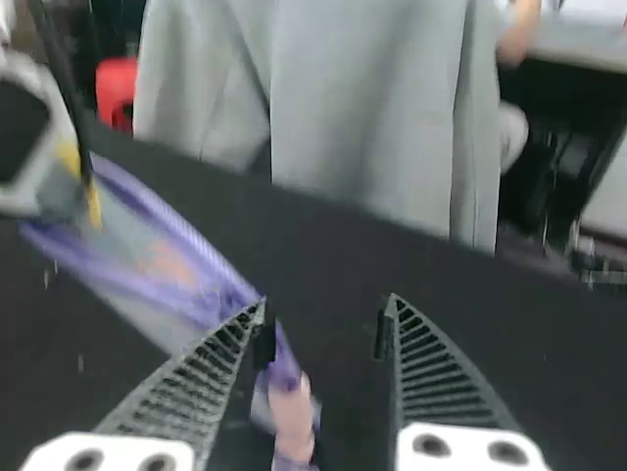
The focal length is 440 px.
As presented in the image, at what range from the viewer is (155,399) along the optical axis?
0.09 metres

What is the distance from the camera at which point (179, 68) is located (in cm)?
62.2

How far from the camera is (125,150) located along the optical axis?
22.80 inches

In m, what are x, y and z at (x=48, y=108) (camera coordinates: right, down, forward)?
(-0.084, -0.040, 0.145)

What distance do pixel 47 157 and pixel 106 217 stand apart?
1.37 inches

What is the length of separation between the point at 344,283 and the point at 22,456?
26.7cm

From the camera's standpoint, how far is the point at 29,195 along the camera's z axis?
146mm

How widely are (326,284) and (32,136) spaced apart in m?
0.29

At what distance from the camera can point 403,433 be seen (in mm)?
79

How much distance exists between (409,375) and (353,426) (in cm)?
23.2

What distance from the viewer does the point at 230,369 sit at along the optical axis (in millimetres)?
101

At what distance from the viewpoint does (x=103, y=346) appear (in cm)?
35.3

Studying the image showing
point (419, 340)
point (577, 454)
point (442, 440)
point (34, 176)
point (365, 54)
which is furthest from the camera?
point (365, 54)

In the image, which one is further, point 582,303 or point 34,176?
point 582,303

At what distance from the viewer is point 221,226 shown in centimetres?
46.3

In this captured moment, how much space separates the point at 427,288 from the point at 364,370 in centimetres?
10.4

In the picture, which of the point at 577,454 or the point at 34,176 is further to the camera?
the point at 577,454

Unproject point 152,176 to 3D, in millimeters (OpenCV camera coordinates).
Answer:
(-186, -65, 533)

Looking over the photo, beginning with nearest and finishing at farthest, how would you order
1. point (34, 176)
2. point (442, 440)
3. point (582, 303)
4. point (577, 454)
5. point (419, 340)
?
point (442, 440) < point (419, 340) < point (34, 176) < point (577, 454) < point (582, 303)

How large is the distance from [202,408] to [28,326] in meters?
0.35

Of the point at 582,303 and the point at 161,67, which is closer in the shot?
the point at 582,303

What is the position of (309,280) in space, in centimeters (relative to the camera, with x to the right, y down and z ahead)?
(0.2, 4.5, 40.6)

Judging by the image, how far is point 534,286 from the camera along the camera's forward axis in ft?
1.32
